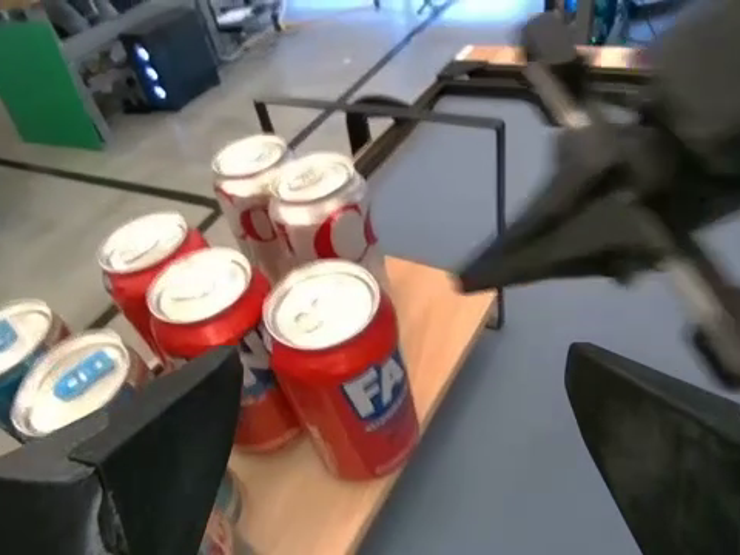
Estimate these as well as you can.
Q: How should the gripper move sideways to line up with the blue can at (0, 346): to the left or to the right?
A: left
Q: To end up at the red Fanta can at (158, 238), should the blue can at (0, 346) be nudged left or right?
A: right
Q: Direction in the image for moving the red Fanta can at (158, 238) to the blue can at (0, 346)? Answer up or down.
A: down
